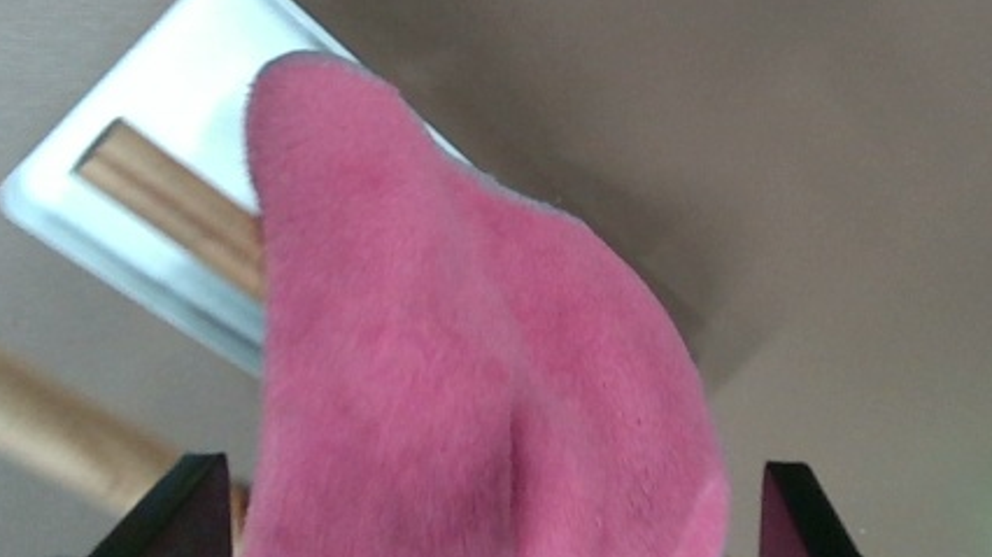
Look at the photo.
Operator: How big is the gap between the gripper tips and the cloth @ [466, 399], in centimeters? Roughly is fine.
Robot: 4
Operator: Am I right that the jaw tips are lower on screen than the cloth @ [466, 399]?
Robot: yes
